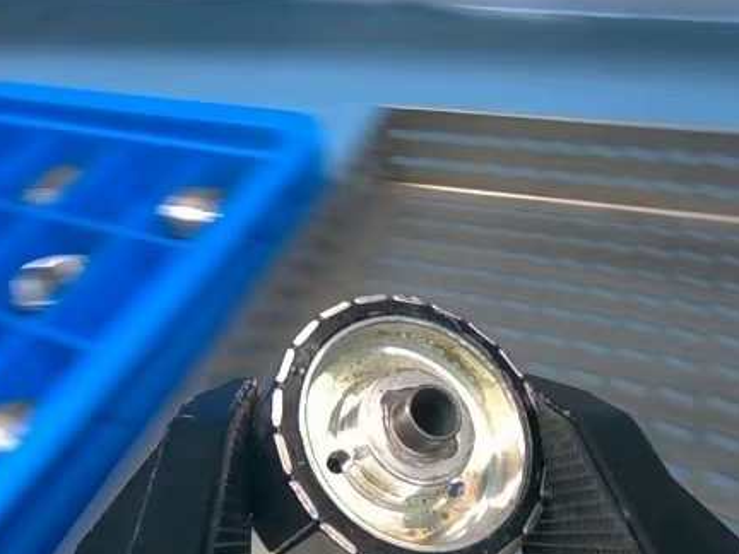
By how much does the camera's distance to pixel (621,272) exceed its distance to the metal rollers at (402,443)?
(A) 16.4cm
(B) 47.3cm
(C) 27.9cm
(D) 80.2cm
C
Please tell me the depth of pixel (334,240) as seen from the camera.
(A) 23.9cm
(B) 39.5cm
B
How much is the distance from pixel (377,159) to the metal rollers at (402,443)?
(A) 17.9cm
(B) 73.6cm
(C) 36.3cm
C
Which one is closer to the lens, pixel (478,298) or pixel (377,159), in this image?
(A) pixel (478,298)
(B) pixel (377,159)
A
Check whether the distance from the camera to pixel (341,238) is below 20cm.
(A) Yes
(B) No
B
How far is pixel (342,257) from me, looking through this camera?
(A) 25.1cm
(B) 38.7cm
B
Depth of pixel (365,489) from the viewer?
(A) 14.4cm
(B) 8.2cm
B
